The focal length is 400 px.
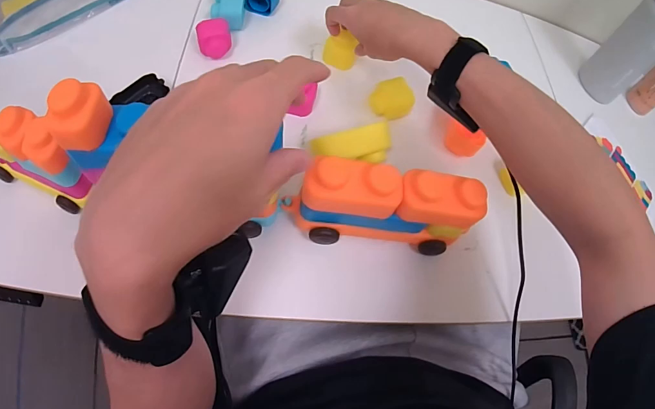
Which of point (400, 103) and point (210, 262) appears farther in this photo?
point (400, 103)

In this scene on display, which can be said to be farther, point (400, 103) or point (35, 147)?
point (400, 103)

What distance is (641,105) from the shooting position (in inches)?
25.09

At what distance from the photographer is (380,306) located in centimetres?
41.5

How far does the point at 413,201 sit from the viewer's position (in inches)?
13.93

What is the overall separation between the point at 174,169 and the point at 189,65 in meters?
0.40

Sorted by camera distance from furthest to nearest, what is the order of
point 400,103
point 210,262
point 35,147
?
point 400,103 > point 35,147 > point 210,262

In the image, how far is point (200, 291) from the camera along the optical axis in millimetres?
217

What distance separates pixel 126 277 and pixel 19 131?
0.24m

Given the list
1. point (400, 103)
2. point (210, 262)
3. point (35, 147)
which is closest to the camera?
point (210, 262)

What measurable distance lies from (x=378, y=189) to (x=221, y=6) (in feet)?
1.17

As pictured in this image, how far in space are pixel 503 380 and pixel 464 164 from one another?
0.977 ft

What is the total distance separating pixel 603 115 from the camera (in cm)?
62.7

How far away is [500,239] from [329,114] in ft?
0.88

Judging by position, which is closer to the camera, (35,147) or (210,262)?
(210,262)

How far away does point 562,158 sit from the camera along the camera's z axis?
0.868ft

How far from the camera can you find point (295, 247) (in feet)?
1.36

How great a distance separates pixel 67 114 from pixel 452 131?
1.459 feet

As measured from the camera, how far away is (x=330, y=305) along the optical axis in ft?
1.33

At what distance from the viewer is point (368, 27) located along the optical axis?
38.3 centimetres

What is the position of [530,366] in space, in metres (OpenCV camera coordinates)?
(0.312, 0.240, 0.507)

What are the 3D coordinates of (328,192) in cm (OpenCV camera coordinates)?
(0.1, -1.0, 34.3)

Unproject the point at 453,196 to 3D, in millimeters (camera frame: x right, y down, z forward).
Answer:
(118, -8, 357)
